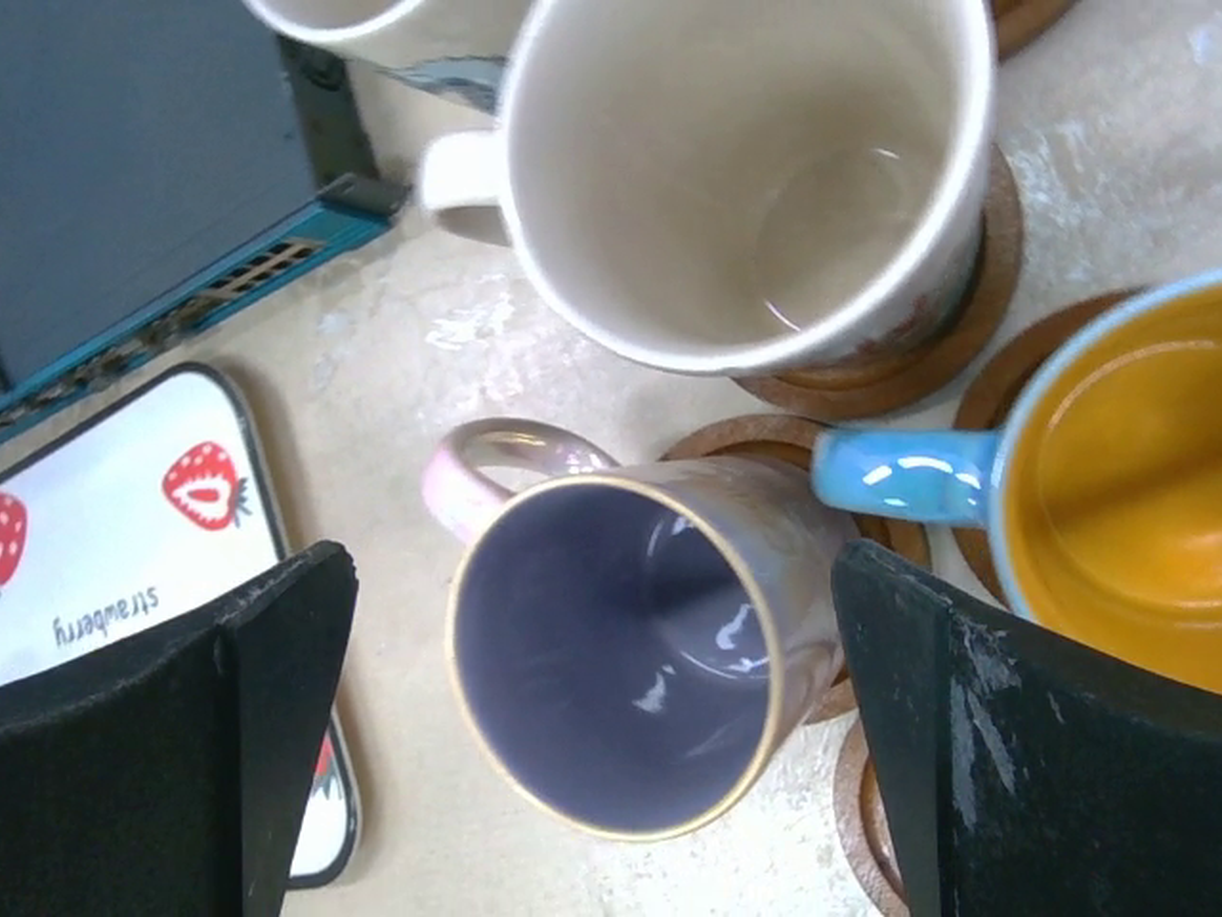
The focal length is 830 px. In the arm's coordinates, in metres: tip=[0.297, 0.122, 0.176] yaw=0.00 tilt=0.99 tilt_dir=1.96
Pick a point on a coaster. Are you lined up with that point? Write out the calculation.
Coaster: at (831, 392)
Spot straight below the gripper: (832, 510)
Offset right in the image ≈ 0.002 m
Offset up in the image ≈ 0.040 m
Image right, in the arm's axes = (cos(yaw), sin(yaw)) = (cos(0.00), sin(0.00)) = (1.000, 0.000)
Image up, in the arm's axes = (-sin(yaw), cos(yaw)) = (0.000, 1.000)
Move = offset right × image right + offset up × image up = 0.002 × (1.000, 0.000) + 0.040 × (0.000, 1.000) = (0.002, 0.040) m
New position = tip + move = (0.297, 0.122) + (0.002, 0.040) = (0.299, 0.162) m
Length of the move = √(0.002² + 0.040²) = 0.040 m
Lined up (within 0.02 m)? 0.040 ≥ 0.02, so no
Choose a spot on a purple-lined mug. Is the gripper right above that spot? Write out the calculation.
Purple-lined mug: at (644, 654)
Spot straight below the gripper: (832, 510)
Offset right in the image ≈ -0.057 m
Offset up in the image ≈ -0.050 m
Image right, in the arm's axes = (cos(yaw), sin(yaw)) = (cos(0.00), sin(0.00)) = (1.000, 0.000)
Image up, in the arm's axes = (-sin(yaw), cos(yaw)) = (0.000, 1.000)
Move = offset right × image right + offset up × image up = -0.057 × (1.000, 0.000) + (-0.050) × (0.000, 1.000) = (-0.057, -0.050) m
New position = tip + move = (0.297, 0.122) + (-0.057, -0.050) = (0.240, 0.072) m
Length of the move = √((-0.057)² + (-0.050)²) = 0.076 m
Lined up (within 0.02 m)? 0.076 ≥ 0.02, so no
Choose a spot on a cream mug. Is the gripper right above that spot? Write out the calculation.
Cream mug: at (724, 176)
Spot straight below the gripper: (832, 510)
Offset right in the image ≈ -0.015 m
Offset up in the image ≈ 0.101 m
Image right, in the arm's axes = (cos(yaw), sin(yaw)) = (cos(0.00), sin(0.00)) = (1.000, 0.000)
Image up, in the arm's axes = (-sin(yaw), cos(yaw)) = (0.000, 1.000)
Move = offset right × image right + offset up × image up = -0.015 × (1.000, 0.000) + 0.101 × (0.000, 1.000) = (-0.015, 0.101) m
New position = tip + move = (0.297, 0.122) + (-0.015, 0.101) = (0.282, 0.223) m
Length of the move = √((-0.015)² + 0.101²) = 0.102 m
Lined up (within 0.02 m)? 0.102 ≥ 0.02, so no
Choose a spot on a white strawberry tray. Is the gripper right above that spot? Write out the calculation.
White strawberry tray: at (94, 543)
Spot straight below the gripper: (832, 510)
Offset right in the image ≈ -0.422 m
Offset up in the image ≈ -0.029 m
Image right, in the arm's axes = (cos(yaw), sin(yaw)) = (cos(0.00), sin(0.00)) = (1.000, 0.000)
Image up, in the arm's axes = (-sin(yaw), cos(yaw)) = (0.000, 1.000)
Move = offset right × image right + offset up × image up = -0.422 × (1.000, 0.000) + (-0.029) × (0.000, 1.000) = (-0.422, -0.029) m
New position = tip + move = (0.297, 0.122) + (-0.422, -0.029) = (-0.125, 0.093) m
Length of the move = √((-0.422)² + (-0.029)²) = 0.423 m
Lined up (within 0.02 m)? 0.423 ≥ 0.02, so no
